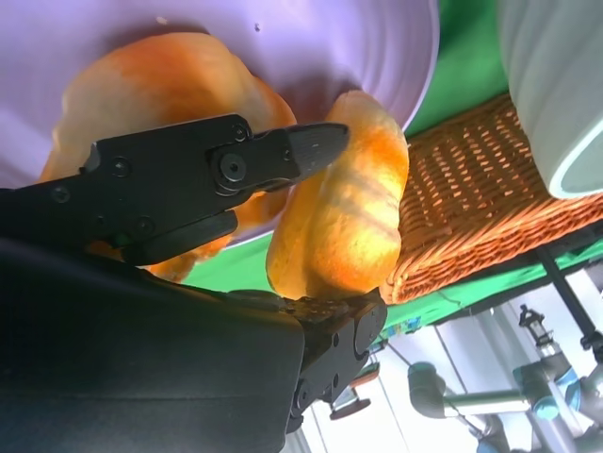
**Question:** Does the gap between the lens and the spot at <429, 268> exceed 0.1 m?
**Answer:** Yes

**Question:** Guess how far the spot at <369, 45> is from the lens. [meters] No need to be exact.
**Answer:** Maybe 0.15 m.

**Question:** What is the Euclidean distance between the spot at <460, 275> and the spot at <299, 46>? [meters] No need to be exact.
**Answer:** The distance is about 0.28 m.

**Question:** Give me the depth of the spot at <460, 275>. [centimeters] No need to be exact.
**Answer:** It's about 35 cm away.

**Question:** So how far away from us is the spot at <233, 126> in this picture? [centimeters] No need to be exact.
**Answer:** Maybe 11 cm.

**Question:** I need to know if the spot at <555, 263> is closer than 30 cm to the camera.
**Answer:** No

